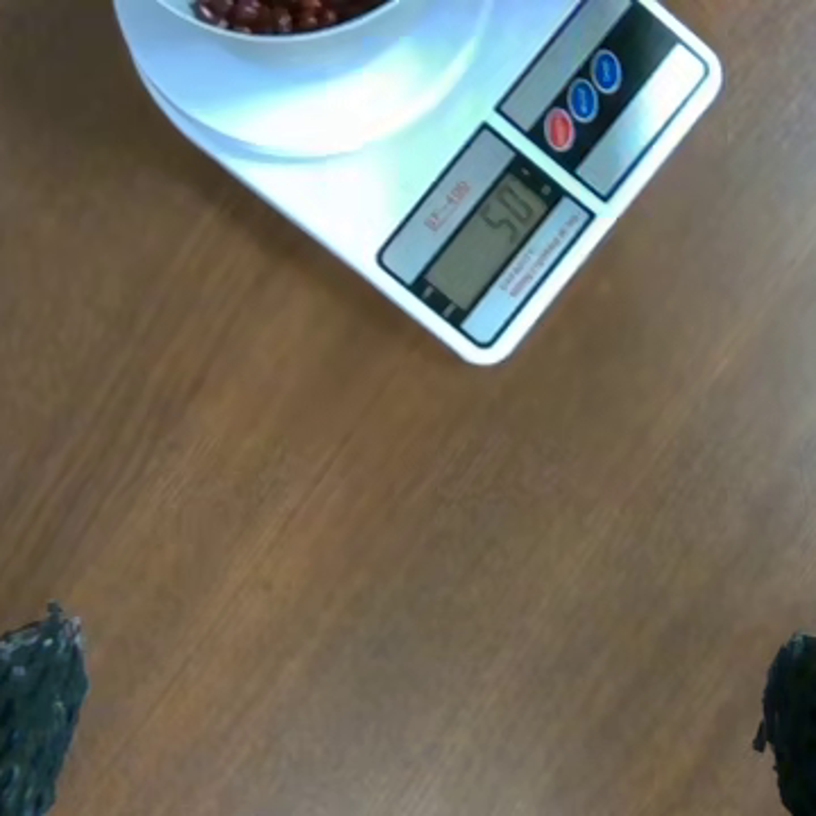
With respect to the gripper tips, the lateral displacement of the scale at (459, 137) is 9 millimeters to the right.
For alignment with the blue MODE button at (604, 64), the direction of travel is right.
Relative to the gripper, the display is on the right.
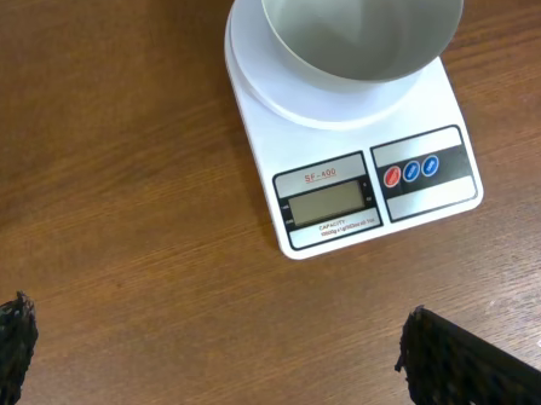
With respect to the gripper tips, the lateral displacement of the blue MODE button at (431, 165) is 149 millimeters to the right.
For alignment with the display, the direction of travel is right.
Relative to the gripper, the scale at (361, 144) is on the right.
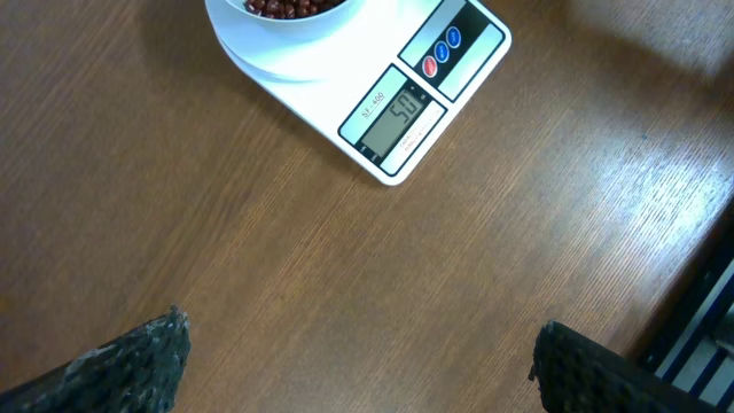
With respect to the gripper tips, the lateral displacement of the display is 30 millimeters to the right.
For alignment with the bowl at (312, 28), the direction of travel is left.
